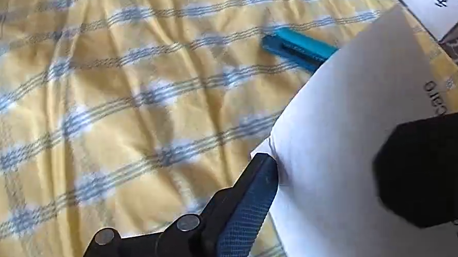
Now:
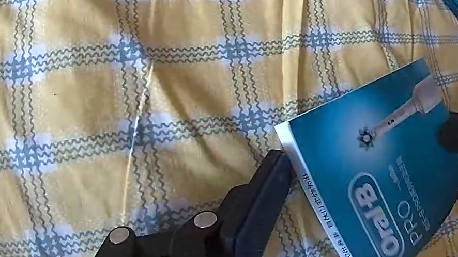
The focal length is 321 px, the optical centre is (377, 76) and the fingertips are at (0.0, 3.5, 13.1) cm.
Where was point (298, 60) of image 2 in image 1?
[69, 222]
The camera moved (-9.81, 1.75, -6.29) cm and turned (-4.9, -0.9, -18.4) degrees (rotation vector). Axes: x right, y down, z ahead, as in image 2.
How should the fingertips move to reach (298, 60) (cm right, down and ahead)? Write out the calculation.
In image 1: (69, 222)
Lens distortion: too large to triangulate
Estimated depth ≈ 14.1 cm
Right of the camera = (x − centre x) × depth / focal length = (298 − 377) × 14.1 / 321 = -3.5 cm
Down from the camera = (y − centre y) × depth / focal length = (60 − 76) × 14.1 / 321 = -0.7 cm
Offset = (right, down, depth) − fingertips = (-3.5, -0.7, 14.1) − (0.0, 3.5, 13.1) = (-3.5, -4.2, 1.0) cm
Would the fingertips close on that exact spot? no
